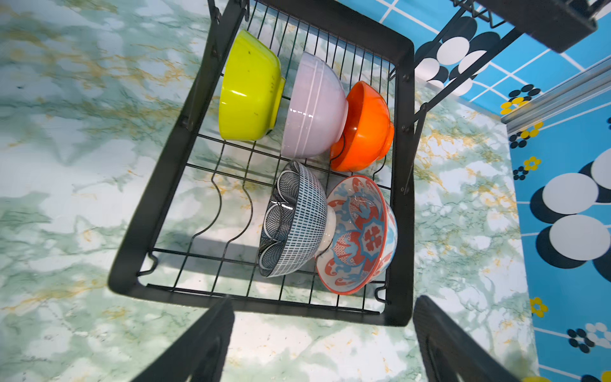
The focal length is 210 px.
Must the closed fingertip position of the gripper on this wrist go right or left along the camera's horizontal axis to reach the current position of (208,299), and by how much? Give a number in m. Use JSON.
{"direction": "left", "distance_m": 0.110}

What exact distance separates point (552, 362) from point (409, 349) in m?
0.295

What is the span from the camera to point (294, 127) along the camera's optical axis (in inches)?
8.71

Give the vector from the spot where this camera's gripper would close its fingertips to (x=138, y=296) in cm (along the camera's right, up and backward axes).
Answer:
(-14.5, -3.2, -7.7)

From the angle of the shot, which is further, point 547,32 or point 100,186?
point 100,186

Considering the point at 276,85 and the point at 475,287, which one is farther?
the point at 475,287

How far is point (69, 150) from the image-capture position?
23.9 centimetres

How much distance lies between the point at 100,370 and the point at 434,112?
590mm

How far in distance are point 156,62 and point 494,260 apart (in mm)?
615

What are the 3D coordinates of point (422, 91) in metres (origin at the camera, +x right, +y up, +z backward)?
(0.216, 0.184, -0.440)

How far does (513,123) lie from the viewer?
0.514 m

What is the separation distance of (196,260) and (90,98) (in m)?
0.225

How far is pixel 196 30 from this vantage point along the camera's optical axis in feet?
1.078

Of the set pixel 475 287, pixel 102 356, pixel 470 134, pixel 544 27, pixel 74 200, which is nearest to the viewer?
pixel 544 27

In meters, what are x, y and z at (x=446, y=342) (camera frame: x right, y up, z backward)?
(0.041, -0.046, -0.068)

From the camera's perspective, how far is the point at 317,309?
0.812ft

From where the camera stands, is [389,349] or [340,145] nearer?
[340,145]

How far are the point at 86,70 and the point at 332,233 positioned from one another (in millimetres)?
355

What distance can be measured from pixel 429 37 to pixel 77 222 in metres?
0.586

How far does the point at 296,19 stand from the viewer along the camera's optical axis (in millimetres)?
373

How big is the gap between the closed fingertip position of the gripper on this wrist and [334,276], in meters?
0.161

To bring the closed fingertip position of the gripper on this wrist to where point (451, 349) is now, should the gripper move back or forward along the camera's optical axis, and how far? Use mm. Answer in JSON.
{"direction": "back", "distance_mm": 30}

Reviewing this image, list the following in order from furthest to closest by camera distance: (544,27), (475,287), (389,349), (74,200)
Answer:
1. (475,287)
2. (389,349)
3. (74,200)
4. (544,27)

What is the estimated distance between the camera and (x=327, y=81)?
0.728 feet

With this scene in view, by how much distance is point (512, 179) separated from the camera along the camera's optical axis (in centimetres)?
45.4

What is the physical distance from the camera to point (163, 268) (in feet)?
0.779

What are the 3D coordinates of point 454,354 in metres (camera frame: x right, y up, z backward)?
(0.041, -0.046, -0.063)
